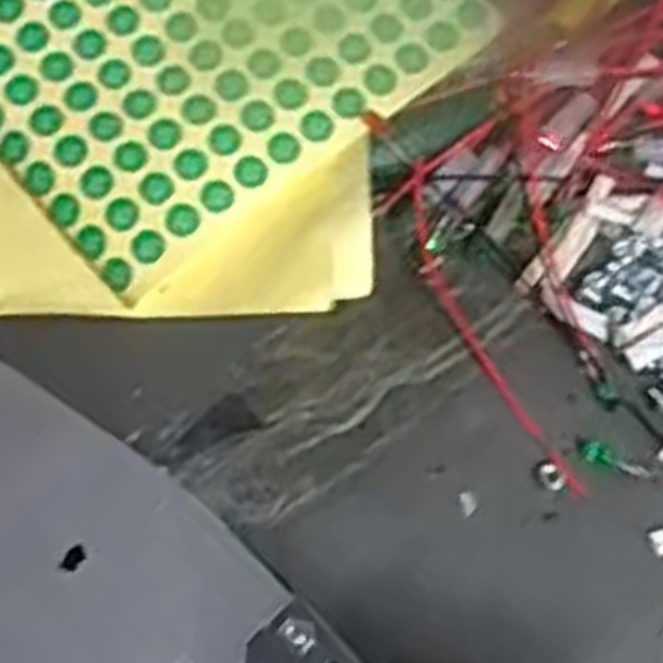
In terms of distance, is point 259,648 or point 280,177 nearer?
point 259,648

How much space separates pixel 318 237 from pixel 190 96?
0.06 m

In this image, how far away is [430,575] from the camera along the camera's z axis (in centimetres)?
32.0

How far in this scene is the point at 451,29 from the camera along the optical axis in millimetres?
350

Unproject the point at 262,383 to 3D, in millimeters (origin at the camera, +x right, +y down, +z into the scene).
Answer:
(-20, 15, 336)

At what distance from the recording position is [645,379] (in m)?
0.34

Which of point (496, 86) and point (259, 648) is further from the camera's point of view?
point (496, 86)

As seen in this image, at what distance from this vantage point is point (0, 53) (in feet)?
1.12

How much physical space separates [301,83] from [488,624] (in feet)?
0.53

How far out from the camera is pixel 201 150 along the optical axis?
33.3 centimetres

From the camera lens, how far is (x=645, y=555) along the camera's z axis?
32.1cm

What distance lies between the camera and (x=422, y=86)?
34.6 cm

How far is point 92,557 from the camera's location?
0.30 m

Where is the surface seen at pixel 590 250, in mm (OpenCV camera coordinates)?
(76, -24, 346)

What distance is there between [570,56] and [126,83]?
134 mm

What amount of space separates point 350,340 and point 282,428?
33mm

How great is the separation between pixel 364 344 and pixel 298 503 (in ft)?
0.16

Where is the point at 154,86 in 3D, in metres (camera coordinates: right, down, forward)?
(-0.052, -0.072, 0.339)

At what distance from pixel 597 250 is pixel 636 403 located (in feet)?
0.15

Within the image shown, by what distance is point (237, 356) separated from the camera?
0.34 meters

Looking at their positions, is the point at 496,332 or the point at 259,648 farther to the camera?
the point at 496,332
